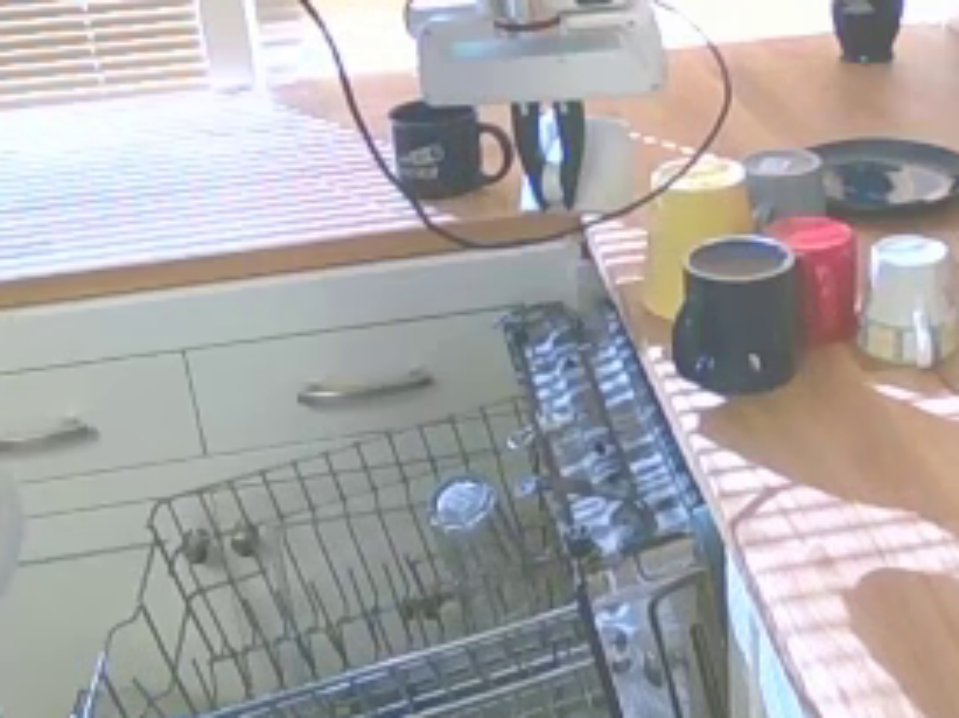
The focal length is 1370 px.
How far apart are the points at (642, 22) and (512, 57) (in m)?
0.111
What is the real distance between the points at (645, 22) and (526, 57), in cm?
10.1
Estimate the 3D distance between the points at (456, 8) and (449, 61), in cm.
4.2
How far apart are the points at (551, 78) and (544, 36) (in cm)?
3.4
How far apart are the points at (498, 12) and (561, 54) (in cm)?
6.2
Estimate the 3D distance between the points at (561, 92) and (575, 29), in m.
0.055
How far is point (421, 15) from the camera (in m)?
1.087
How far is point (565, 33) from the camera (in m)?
1.059
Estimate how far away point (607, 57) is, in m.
1.060
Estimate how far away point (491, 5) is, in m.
1.033
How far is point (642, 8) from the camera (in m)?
1.045
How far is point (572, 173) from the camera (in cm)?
112.3
